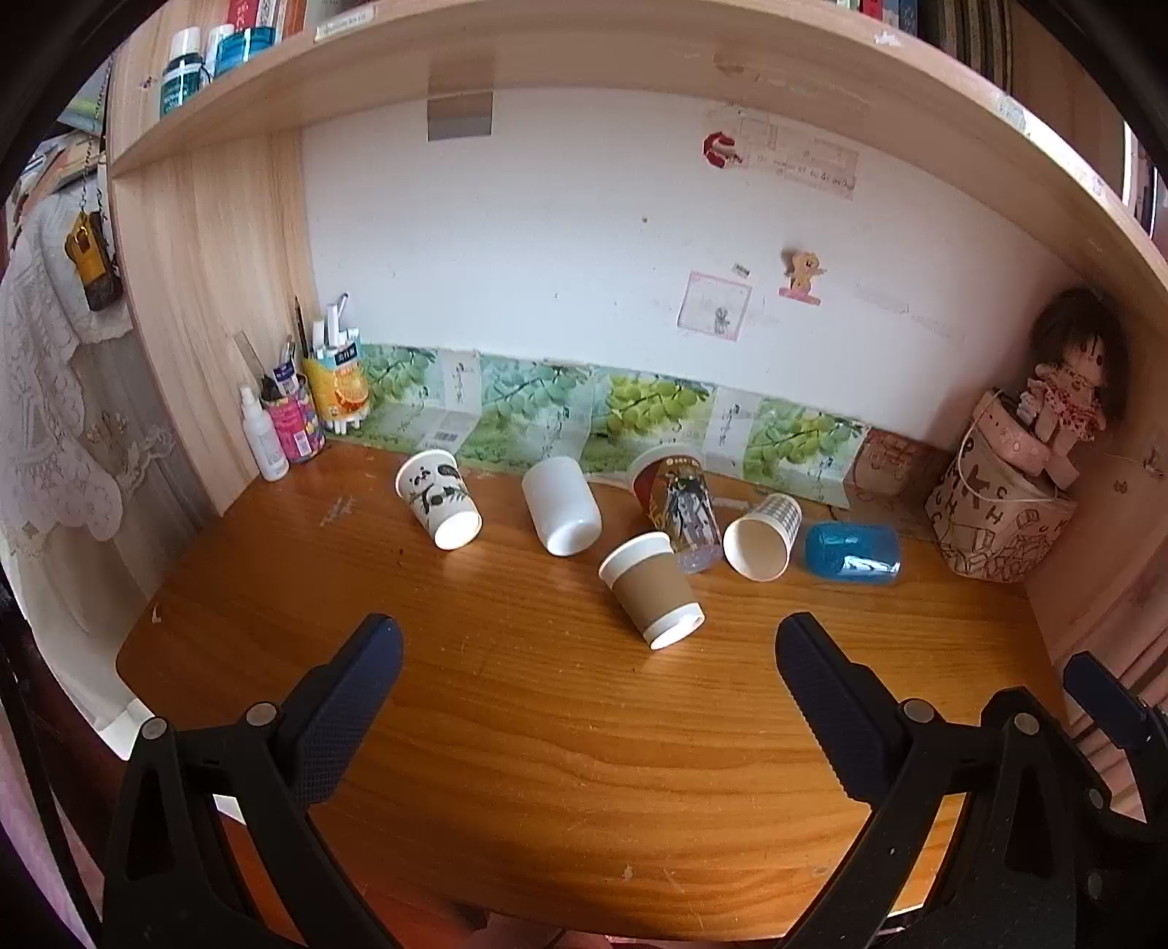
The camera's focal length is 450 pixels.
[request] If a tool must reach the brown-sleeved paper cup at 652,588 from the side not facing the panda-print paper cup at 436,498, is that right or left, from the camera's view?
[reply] right
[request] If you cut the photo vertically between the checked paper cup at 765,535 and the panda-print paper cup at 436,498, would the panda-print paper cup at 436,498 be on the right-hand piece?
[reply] no
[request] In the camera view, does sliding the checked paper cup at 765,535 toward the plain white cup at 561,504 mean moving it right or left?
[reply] left
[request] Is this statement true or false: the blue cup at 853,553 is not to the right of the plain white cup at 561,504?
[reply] false
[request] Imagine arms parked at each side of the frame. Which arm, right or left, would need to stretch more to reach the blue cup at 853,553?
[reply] left
